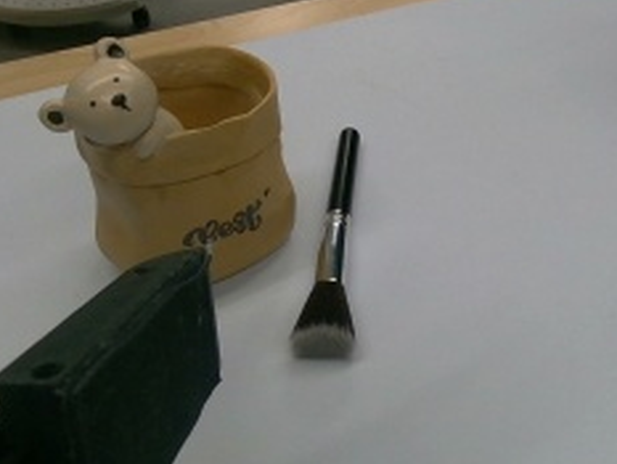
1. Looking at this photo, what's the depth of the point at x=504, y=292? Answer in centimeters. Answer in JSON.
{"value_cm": 24.6}
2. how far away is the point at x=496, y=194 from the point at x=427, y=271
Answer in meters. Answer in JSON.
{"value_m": 0.068}
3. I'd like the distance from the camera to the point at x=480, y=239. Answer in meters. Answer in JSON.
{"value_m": 0.271}
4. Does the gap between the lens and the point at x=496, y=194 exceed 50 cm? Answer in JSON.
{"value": false}
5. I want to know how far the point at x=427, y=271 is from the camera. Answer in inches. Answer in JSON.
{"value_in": 10.2}
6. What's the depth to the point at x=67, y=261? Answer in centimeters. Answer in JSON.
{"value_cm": 28.4}
